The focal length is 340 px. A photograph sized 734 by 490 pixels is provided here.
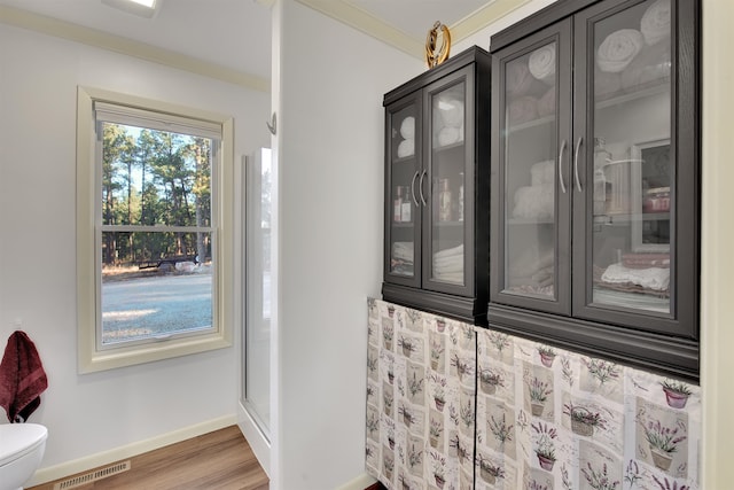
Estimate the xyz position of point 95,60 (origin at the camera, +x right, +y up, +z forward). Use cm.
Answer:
(-158, 108, 197)

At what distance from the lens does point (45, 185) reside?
186cm

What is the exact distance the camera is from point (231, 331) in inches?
96.3

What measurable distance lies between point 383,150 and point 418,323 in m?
0.93

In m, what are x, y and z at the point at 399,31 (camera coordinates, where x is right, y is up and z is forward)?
(0.18, 1.18, 1.87)

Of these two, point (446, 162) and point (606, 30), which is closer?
point (606, 30)

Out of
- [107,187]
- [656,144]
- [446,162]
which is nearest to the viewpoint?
[656,144]

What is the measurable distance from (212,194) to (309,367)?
1.53 metres

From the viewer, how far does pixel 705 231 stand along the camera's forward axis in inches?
19.8

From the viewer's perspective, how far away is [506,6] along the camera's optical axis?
166cm

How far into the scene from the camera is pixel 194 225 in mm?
2383

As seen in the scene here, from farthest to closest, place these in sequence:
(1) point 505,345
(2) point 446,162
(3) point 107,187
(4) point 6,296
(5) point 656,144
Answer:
(3) point 107,187
(4) point 6,296
(2) point 446,162
(1) point 505,345
(5) point 656,144

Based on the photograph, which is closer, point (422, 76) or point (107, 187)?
point (422, 76)

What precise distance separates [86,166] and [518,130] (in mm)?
2296

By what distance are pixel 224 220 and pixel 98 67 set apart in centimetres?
112

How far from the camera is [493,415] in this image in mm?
1217

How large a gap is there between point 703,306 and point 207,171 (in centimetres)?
261

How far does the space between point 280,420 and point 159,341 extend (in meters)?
1.23

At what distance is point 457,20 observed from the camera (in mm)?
1838

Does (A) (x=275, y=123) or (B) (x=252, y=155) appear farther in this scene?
(B) (x=252, y=155)

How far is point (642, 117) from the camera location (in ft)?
3.13

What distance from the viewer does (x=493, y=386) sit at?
3.98ft

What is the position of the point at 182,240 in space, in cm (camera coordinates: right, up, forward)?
(-129, 3, 235)
